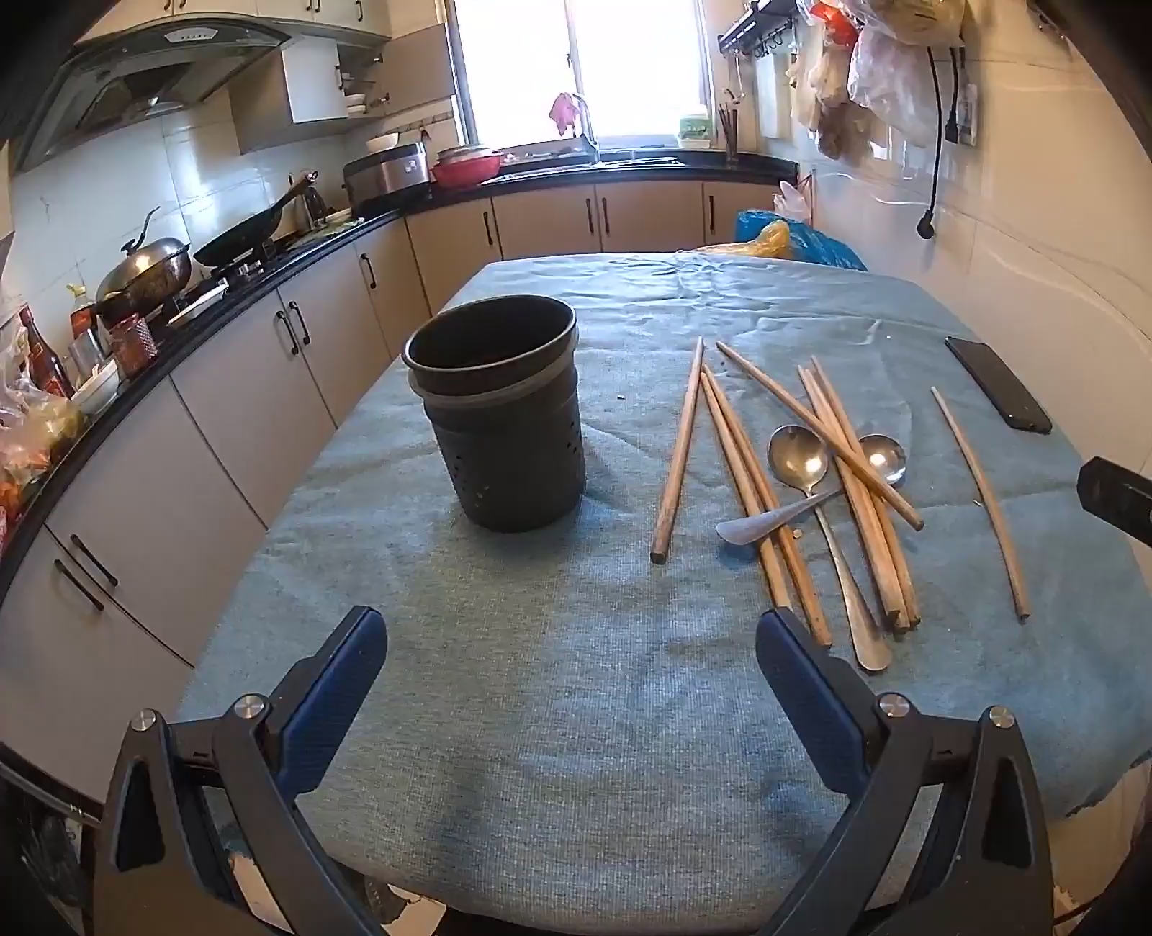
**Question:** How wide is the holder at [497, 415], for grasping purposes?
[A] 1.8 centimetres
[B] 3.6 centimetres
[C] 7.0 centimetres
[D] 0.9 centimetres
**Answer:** C

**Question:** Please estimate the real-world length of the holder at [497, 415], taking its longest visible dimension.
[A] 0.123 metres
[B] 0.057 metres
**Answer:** A

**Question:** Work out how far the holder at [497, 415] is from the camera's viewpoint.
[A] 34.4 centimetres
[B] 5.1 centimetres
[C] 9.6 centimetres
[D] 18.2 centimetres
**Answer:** D

